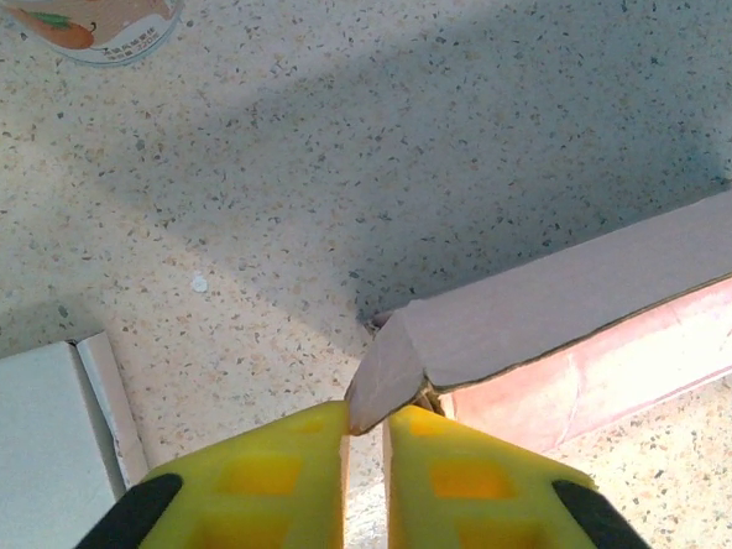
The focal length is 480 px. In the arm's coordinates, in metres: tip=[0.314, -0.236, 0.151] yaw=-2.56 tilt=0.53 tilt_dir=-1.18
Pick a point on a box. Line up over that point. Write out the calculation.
Box: pixel (53, 450)
Going straight down, the gripper lands at: (337, 337)
Error right in the picture ≈ -0.114 m
Error up in the picture ≈ -0.040 m
Picture right, in the arm's axes = (cos(yaw), sin(yaw)) = (cos(-2.56), sin(-2.56)) = (-0.836, -0.549)
Picture up, in the arm's axes = (-sin(yaw), cos(yaw)) = (0.549, -0.836)
Move = error right · picture right + error up · picture up = -0.114 · (-0.836, -0.549) + (-0.040) · (0.549, -0.836) = (0.073, 0.096) m
Target = tip + move = (0.314, -0.236) + (0.073, 0.096) = (0.387, -0.140) m
Length of the move = √(0.073² + 0.096²) = 0.121 m
Lined up before moving (within 0.02 m)? 0.121 ≥ 0.02, so no
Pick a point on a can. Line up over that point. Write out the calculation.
Can: pixel (103, 10)
Going straight down, the gripper lands at: (337, 337)
Error right in the picture ≈ -0.093 m
Error up in the picture ≈ 0.132 m
Picture right, in the arm's axes = (cos(yaw), sin(yaw)) = (cos(-2.56), sin(-2.56)) = (-0.836, -0.549)
Picture up, in the arm's axes = (-sin(yaw), cos(yaw)) = (0.549, -0.836)
Move = error right · picture right + error up · picture up = -0.093 · (-0.836, -0.549) + 0.132 · (0.549, -0.836) = (0.150, -0.059) m
Target = tip + move = (0.314, -0.236) + (0.150, -0.059) = (0.464, -0.295) m
Length of the move = √(0.150² + (-0.059)²) = 0.161 m
Lined up before moving (within 0.02 m)? 0.161 ≥ 0.02, so no
